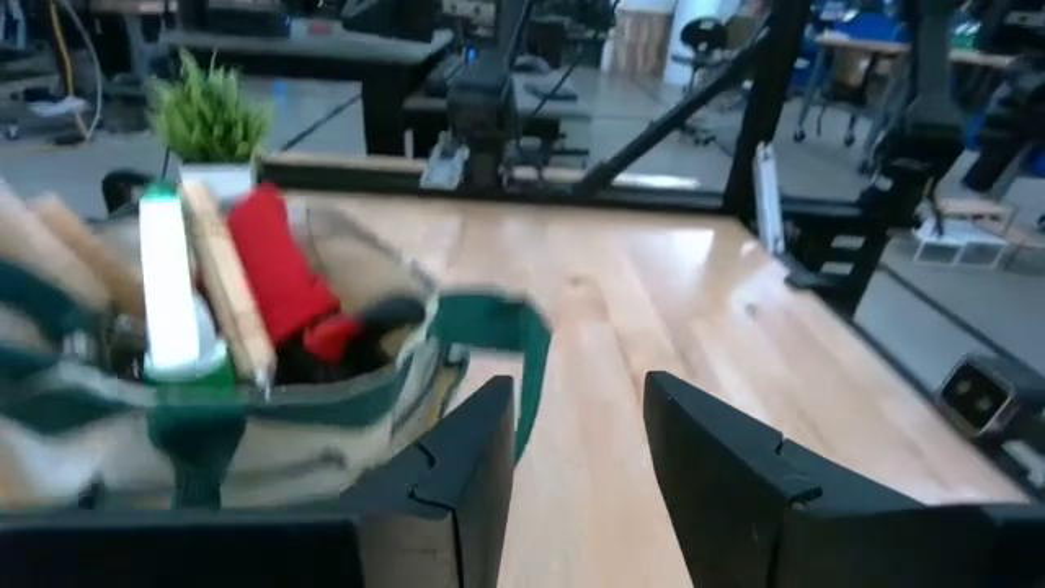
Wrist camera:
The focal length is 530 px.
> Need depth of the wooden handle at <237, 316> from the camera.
22.0 centimetres
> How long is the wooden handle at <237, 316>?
9.1 centimetres
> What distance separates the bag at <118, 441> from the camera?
15.7 centimetres
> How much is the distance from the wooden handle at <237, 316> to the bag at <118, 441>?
7.2 centimetres
